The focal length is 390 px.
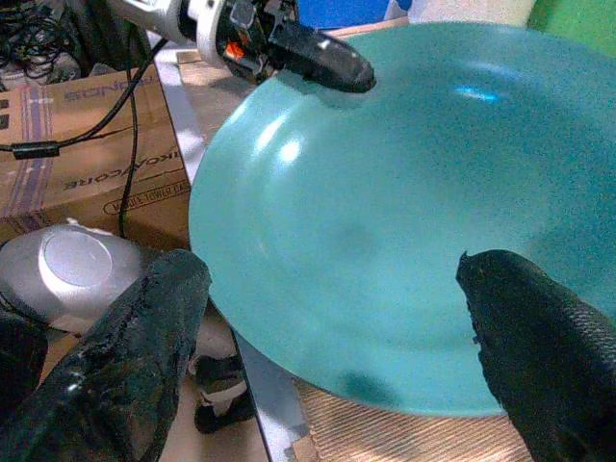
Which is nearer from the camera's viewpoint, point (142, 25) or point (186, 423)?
point (142, 25)

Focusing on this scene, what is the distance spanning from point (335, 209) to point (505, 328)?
0.135m

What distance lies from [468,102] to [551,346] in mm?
194

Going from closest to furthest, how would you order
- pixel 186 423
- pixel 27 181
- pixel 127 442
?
pixel 127 442
pixel 27 181
pixel 186 423

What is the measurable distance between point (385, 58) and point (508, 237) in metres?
0.128

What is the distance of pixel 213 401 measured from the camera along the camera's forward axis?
2.508 feet

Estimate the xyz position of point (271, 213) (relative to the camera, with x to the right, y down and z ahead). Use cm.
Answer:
(-1.9, -0.7, 20.4)

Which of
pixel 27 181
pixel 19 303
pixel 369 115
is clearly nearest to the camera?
pixel 369 115

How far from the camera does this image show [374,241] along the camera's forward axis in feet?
0.632

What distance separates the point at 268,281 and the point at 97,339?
0.367 feet

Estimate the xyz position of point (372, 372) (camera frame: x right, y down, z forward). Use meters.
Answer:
(0.023, 0.053, 0.141)

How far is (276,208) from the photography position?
207mm

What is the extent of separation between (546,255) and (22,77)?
39.81 inches

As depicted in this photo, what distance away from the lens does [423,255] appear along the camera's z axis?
0.184m

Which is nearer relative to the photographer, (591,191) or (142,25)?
(591,191)

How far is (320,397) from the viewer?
156 mm

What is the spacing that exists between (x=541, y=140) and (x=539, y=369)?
0.174 m

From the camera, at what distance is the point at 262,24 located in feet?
0.752

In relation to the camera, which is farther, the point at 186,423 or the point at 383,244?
the point at 186,423

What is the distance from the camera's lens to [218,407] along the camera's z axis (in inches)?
30.92

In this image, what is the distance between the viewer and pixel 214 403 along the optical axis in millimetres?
780

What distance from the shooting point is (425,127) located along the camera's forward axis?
0.753 ft

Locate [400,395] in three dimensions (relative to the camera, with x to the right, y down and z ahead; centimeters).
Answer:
(3.1, 5.6, 13.0)
